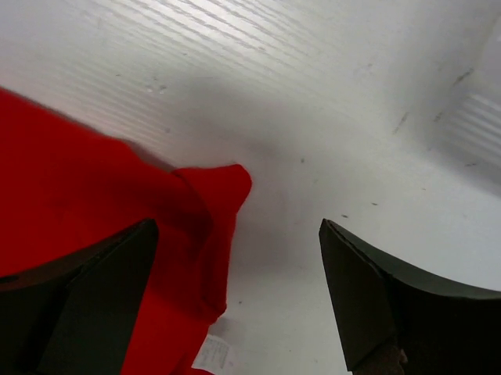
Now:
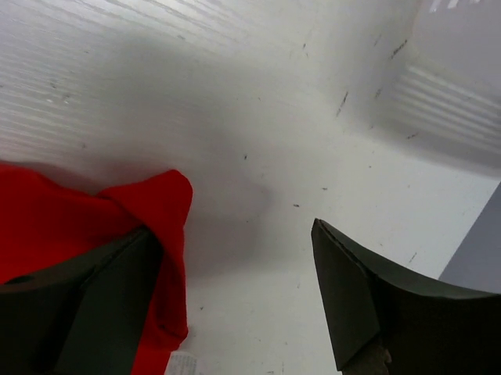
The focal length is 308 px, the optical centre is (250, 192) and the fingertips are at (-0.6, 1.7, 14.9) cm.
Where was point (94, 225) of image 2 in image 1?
[165, 196]
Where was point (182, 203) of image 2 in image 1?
[240, 192]
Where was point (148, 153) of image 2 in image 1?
[218, 145]
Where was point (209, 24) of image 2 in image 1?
[287, 39]
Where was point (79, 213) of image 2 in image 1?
[155, 184]
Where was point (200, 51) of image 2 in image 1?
[275, 61]
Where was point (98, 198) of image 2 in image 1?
[172, 175]
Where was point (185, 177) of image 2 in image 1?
[246, 171]
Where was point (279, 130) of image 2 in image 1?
[337, 140]
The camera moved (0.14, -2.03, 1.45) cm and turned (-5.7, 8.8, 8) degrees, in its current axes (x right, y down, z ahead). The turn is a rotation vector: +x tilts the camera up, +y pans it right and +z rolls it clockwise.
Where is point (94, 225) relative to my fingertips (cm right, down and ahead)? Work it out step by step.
In image 1: (165, 196)
Lens distortion: small
With the camera's turn undone = (165, 196) rotated by (5.7, -8.8, -8) degrees = (111, 181)
Shift in y = 181 - 225 = -44 px
Pixels from centre = 181 - 192 = -11 px
Depth = (focal length * move down - pixels from centre * move ahead) / shift = (308 * (-2.03) - (-11) * 1.45) / (-44) = (-625.24 - (-15.95)) / (-44) = -609.29 / (-44) = 13.8 cm
Right of the camera = (x - centre x) * depth / focal length = (94 - 250) * 13.8 / 308 = -7.0 cm
Down from the camera = (y - centre y) * depth / focal length = (225 - 192) * 13.8 / 308 = 1.5 cm
From the fingertips = (right, down, depth) - fingertips = (-7.0, 1.5, 13.8) - (-0.6, 1.7, 14.9) = (-6.4, -0.2, -1.1) cm
Would the fingertips close on that exact spot? no
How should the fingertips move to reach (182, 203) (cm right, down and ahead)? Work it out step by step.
In image 1: (240, 192)
Lens distortion: small
With the camera's turn undone = (240, 192) rotated by (5.7, -8.8, -8) degrees = (190, 166)
Shift in y = 166 - 203 = -37 px
Pixels from centre = 166 - 192 = -26 px
Depth = (focal length * move down - pixels from centre * move ahead) / shift = (308 * (-2.03) - (-26) * 1.45) / (-37) = (-625.24 - (-37.7)) / (-37) = -587.54 / (-37) = 15.9 cm
Right of the camera = (x - centre x) * depth / focal length = (182 - 250) * 15.9 / 308 = -3.5 cm
Down from the camera = (y - centre y) * depth / focal length = (203 - 192) * 15.9 / 308 = 0.6 cm
From the fingertips = (right, down, depth) - fingertips = (-3.5, 0.6, 15.9) - (-0.6, 1.7, 14.9) = (-2.9, -1.1, 1.0) cm
Would the fingertips close on that exact spot? maybe
